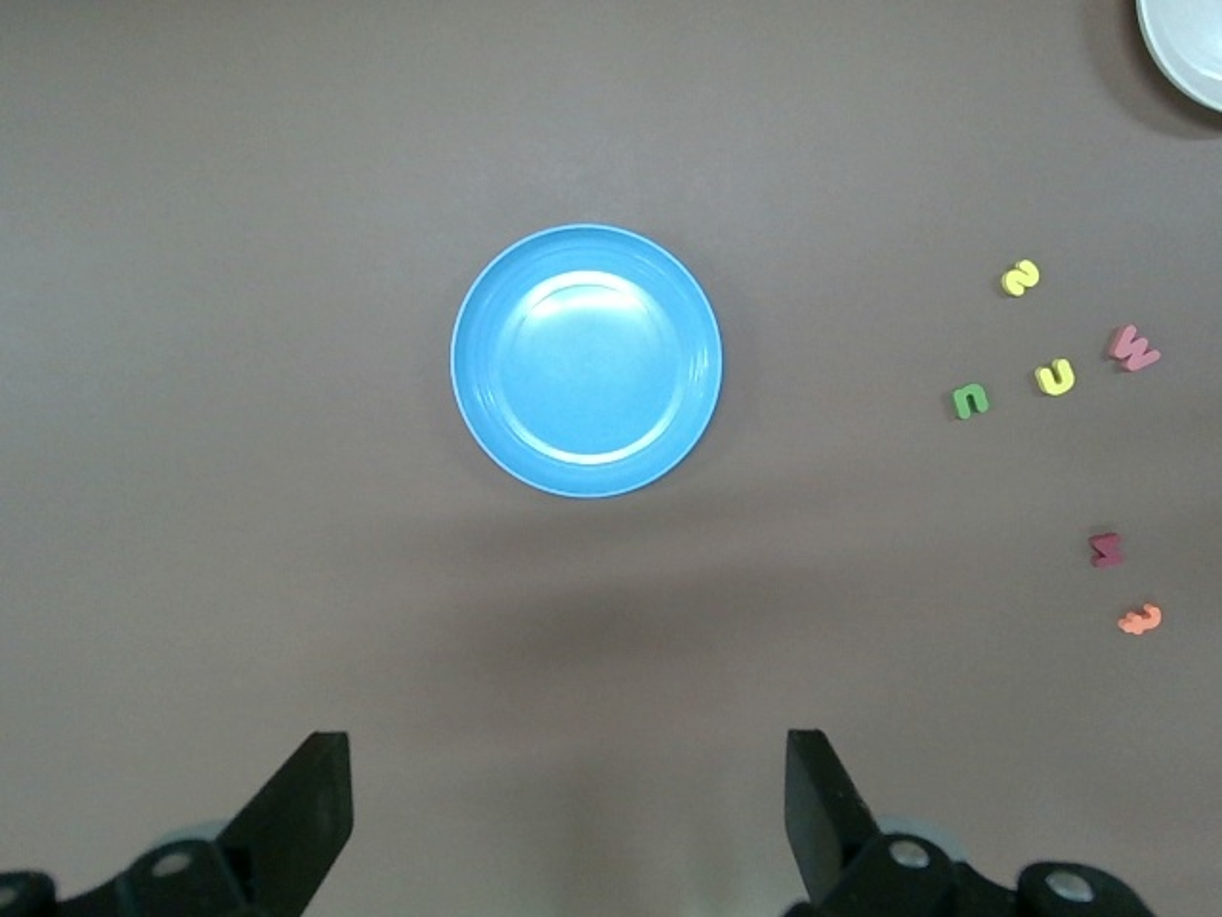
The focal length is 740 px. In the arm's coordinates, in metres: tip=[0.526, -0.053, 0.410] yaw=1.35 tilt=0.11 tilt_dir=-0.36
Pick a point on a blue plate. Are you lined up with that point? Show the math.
Blue plate: pixel (587, 342)
Where the gripper would land: (611, 441)
Offset right in the image ≈ -0.017 m
Offset up in the image ≈ 0.075 m
Image right, in the arm's axes = (cos(yaw), sin(yaw)) = (cos(1.35), sin(1.35)) = (0.219, 0.976)
Image up, in the arm's axes = (-sin(yaw), cos(yaw)) = (-0.976, 0.219)
Move = offset right · image right + offset up · image up = -0.017 · (0.219, 0.976) + 0.075 · (-0.976, 0.219) = (-0.077, 0.000) m
Target = tip + move = (0.526, -0.053) + (-0.077, 0.000) = (0.449, -0.053) m
Length of the move = √((-0.077)² + 0.000²) = 0.077 m
Lined up (within 0.02 m)? 0.077 ≥ 0.02, so no
